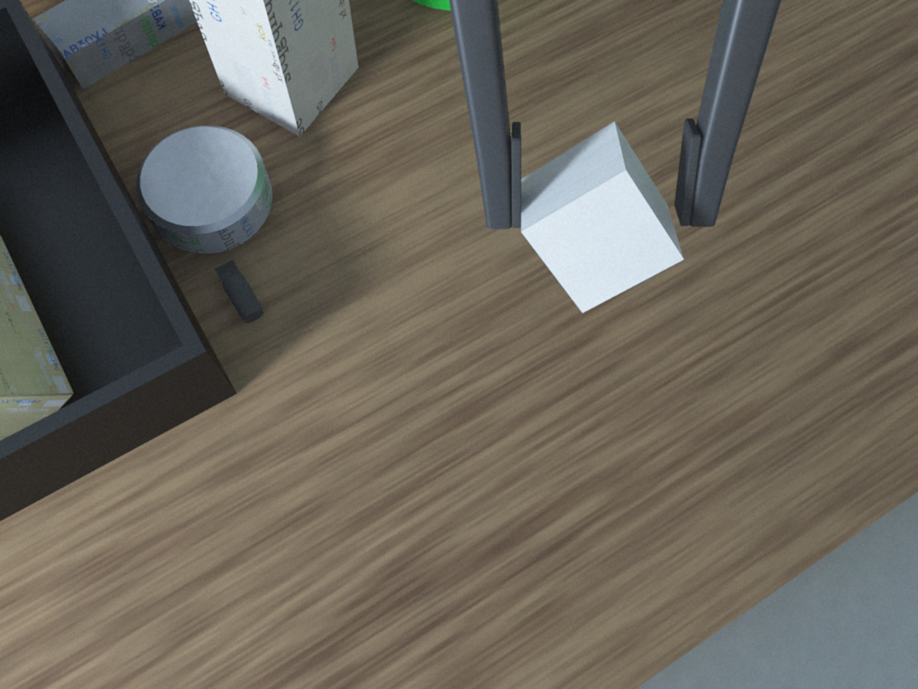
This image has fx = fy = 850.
[INFO] the can at (205, 189) depth value: 55.8 cm
[INFO] measured depth of the block at (598, 219): 20.5 cm
[INFO] viewer distance to the plug at (239, 292): 55.5 cm
[INFO] depth to pixel (140, 286): 56.7 cm
[INFO] distant one of pixel (602, 271), pixel (776, 330): Pixel (776, 330)
[INFO] viewer distance to pixel (16, 36): 58.3 cm
[INFO] pixel (109, 43) distance to camera: 61.2 cm
[INFO] est. distance the block at (598, 219) to pixel (140, 286): 43.8 cm
